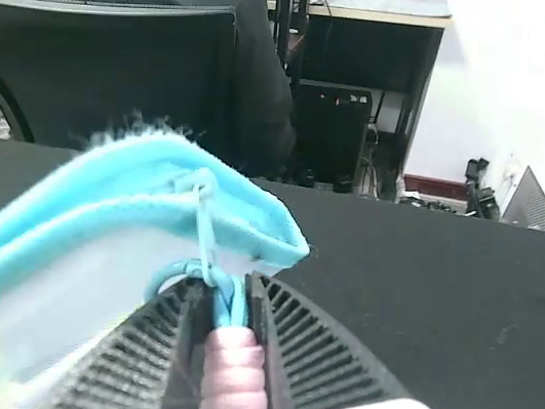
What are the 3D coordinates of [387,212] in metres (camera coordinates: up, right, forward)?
(-0.008, 0.112, 0.451)

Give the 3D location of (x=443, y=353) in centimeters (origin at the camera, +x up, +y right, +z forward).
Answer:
(-10.5, 12.1, 32.9)

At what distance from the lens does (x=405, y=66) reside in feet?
5.360

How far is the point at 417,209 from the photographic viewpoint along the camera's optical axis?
45.8 centimetres

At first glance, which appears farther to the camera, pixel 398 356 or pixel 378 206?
pixel 378 206

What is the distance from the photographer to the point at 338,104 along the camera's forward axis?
4.977ft

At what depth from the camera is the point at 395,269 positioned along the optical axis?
0.392 metres

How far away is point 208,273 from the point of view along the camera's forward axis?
13.3cm

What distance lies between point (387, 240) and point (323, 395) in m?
0.343

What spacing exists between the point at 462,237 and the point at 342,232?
112 mm

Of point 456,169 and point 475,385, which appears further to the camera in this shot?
point 456,169

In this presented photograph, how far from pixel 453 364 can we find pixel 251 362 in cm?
25.0

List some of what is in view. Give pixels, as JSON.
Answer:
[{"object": "slider", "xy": [205, 178]}]

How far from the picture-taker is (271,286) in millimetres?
128

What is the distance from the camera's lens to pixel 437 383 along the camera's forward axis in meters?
0.309

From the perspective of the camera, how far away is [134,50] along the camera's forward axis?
603mm

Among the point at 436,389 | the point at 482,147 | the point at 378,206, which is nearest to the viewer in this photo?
the point at 436,389

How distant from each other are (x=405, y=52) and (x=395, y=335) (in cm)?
145.5
